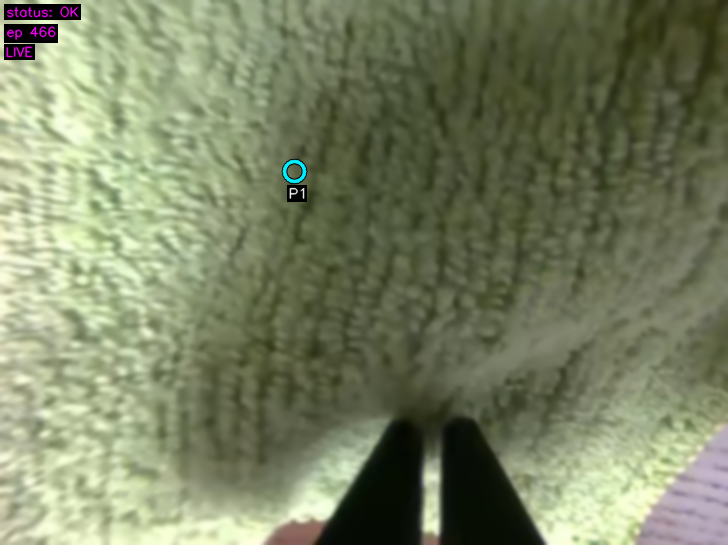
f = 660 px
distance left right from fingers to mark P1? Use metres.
0.015 to the left
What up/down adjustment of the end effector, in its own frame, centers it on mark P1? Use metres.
0.045 up
